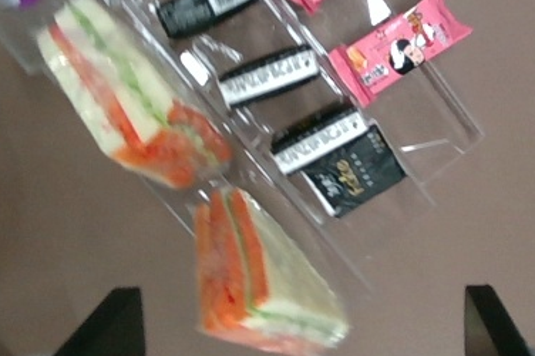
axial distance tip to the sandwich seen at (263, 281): 15 cm
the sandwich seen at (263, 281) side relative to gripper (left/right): Left
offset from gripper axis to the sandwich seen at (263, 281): 4 cm to the left, 7 cm down
